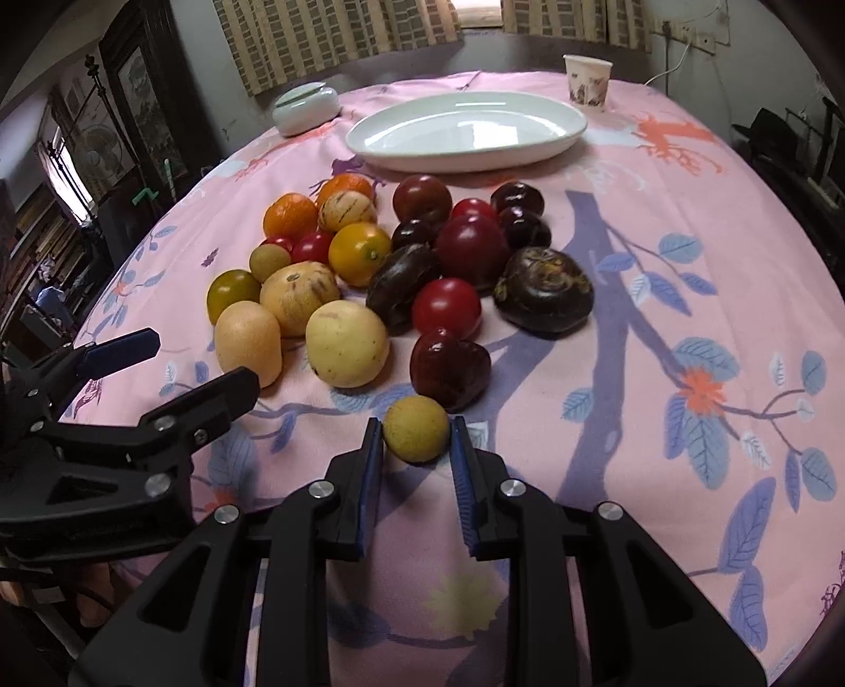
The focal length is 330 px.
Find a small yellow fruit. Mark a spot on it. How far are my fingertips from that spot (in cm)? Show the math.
Where the fingertips would meet: at (420, 434), depth ≈ 12.9 cm
Small yellow fruit: at (415, 420), depth ≈ 10.9 cm
Ahead = object depth − fingertip depth = 10.9 − 12.9 = -2.0 cm
Right of the fingertips ≈ -0.2 cm
Down from the fingertips ≈ -1.1 cm
Straight-line distance = √(ahead² + right² + down²) = √((-2.0)² + (-0.2)² + (-1.1)²) = 2.3 cm
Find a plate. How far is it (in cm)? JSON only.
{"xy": [479, 130], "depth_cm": 30.4}
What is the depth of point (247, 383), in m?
0.11
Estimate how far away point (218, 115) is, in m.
1.12
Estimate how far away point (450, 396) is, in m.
0.12
